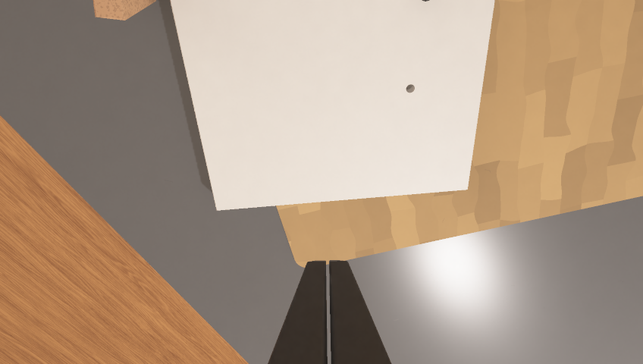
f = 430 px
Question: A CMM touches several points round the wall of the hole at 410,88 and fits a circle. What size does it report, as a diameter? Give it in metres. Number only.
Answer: 0.005

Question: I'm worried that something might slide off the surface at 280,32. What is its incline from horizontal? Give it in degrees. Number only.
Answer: 0

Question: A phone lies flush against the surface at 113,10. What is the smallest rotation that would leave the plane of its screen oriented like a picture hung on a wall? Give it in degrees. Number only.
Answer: 90

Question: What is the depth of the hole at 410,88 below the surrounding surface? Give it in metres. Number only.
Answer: 0.006

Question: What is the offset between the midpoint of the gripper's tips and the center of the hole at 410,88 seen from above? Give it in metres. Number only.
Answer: 0.064

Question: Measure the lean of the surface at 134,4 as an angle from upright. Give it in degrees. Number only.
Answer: 0

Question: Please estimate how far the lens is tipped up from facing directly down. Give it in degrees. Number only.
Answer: 32

